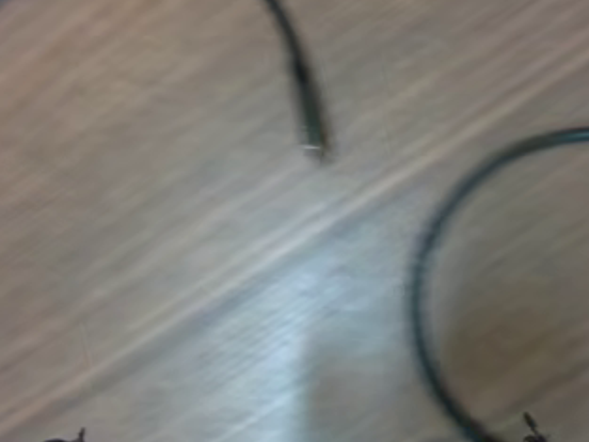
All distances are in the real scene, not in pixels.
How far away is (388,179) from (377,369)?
0.072 meters

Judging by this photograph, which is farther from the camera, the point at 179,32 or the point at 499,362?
the point at 179,32

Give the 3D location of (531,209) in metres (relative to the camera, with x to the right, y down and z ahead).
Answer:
(0.087, -0.004, 0.221)

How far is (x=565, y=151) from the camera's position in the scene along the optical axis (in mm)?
222

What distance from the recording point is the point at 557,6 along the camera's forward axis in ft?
0.758

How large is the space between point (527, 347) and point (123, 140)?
0.583 feet

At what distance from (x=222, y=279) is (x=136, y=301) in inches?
1.44

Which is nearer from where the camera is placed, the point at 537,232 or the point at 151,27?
the point at 537,232

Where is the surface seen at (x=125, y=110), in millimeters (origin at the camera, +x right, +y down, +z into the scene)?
(-70, -46, 257)

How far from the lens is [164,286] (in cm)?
24.2

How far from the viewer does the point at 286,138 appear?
243mm

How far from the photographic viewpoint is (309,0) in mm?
250

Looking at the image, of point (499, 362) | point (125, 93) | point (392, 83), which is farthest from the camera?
point (125, 93)

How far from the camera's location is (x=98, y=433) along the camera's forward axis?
9.38 inches

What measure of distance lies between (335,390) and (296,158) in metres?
0.090

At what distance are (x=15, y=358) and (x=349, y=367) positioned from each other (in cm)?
13.6

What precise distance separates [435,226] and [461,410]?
2.67 inches

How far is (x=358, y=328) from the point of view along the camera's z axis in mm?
226

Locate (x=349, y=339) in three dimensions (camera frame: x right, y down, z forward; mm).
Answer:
(21, 44, 226)

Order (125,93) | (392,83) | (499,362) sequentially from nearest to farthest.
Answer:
(499,362)
(392,83)
(125,93)

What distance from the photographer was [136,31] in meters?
0.262

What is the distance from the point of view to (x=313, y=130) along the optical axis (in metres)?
0.241

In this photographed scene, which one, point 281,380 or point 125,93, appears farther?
point 125,93
